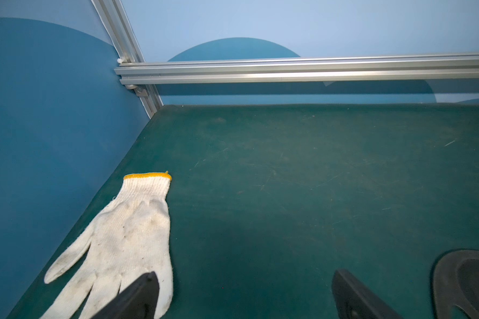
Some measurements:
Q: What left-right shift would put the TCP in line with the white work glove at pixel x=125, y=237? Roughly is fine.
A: Left: 14cm
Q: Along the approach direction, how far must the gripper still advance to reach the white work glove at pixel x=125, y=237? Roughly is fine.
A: Around 10cm
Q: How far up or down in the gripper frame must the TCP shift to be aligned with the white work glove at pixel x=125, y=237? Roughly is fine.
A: Down: 8cm
